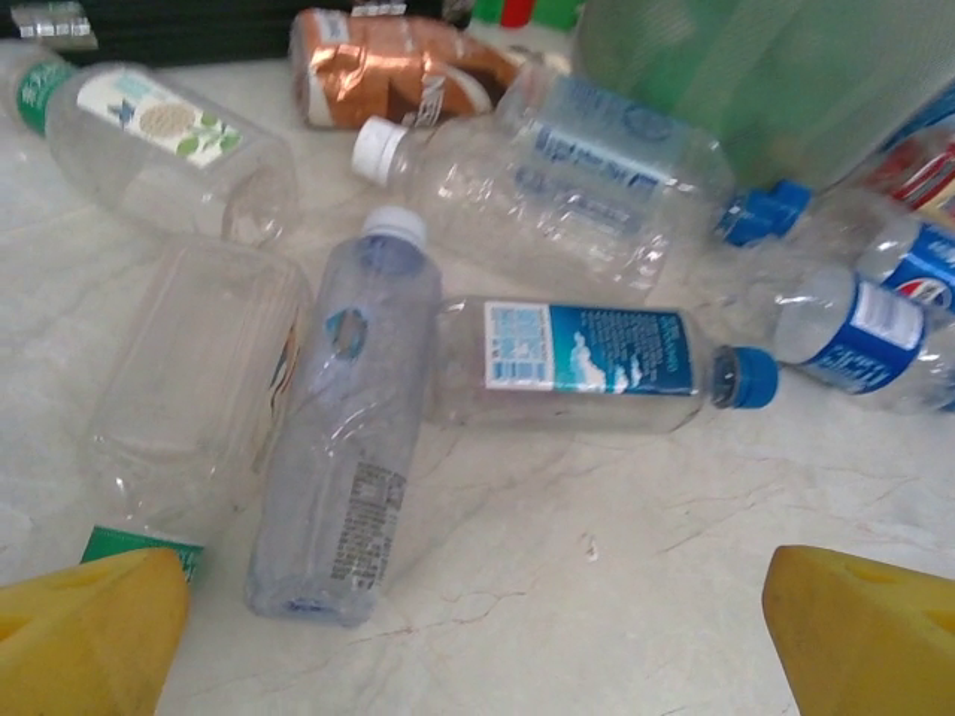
To grab the copper-brown bottle at (390, 82), should the gripper head right or left in the camera's view? left
Should a hand pushing the copper-brown bottle at (390, 82) toward the gripper rest on its right side, camera's view? no
